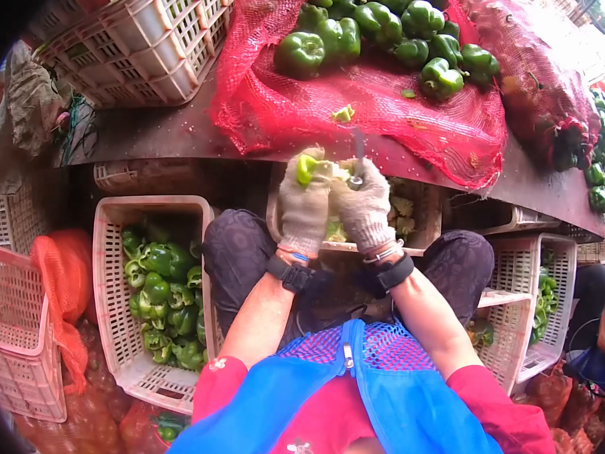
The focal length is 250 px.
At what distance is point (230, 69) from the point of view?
0.289 m

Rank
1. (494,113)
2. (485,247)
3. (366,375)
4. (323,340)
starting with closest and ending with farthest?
(366,375)
(323,340)
(485,247)
(494,113)

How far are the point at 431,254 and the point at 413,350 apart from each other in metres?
0.233

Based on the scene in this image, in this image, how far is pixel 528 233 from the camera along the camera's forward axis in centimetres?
53.0

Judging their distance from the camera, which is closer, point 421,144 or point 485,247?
point 485,247

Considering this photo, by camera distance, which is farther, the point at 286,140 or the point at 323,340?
the point at 286,140

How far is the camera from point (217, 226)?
30.9 centimetres

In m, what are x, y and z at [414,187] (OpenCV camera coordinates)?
(0.268, -0.098, 0.542)

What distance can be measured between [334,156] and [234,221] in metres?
0.201

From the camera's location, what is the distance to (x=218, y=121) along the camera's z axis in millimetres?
339

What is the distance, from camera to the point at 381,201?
0.299 meters

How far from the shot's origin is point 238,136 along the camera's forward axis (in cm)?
37.4

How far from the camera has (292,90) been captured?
14.63 inches

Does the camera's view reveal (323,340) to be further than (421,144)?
No

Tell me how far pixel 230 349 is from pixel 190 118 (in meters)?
0.398

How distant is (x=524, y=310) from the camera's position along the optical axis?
470mm

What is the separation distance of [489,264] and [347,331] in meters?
0.255

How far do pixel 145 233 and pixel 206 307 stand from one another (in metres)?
0.295

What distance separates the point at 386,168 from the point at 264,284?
27.8cm

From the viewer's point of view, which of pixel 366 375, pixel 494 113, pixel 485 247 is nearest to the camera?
pixel 366 375

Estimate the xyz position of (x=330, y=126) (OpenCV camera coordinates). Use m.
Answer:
(0.040, -0.154, 0.352)

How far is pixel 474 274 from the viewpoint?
1.004 feet

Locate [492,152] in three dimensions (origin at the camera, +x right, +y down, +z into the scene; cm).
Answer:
(36.3, -15.3, 35.5)
